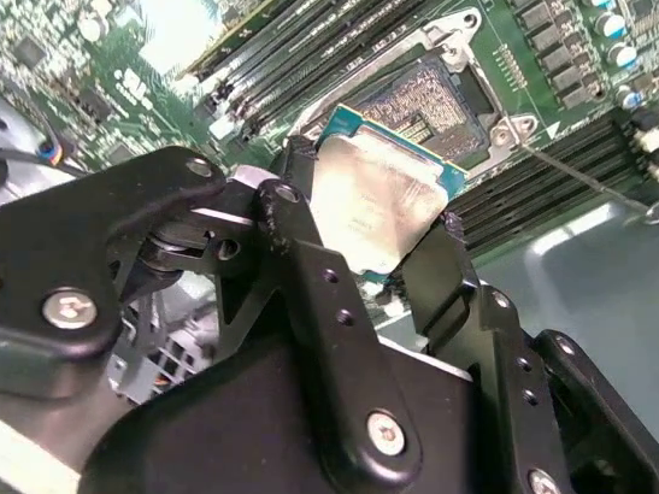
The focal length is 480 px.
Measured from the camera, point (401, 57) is 0.199 m away.
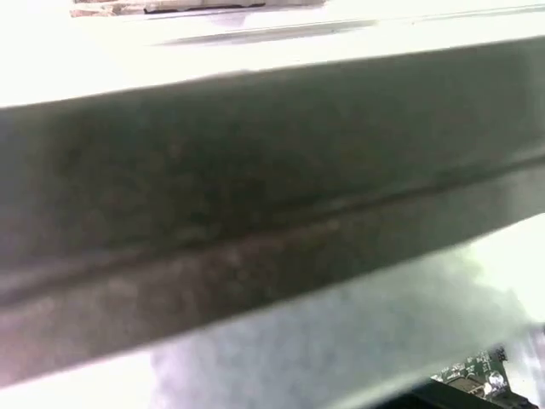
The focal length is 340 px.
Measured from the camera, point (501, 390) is 0.190 m away.
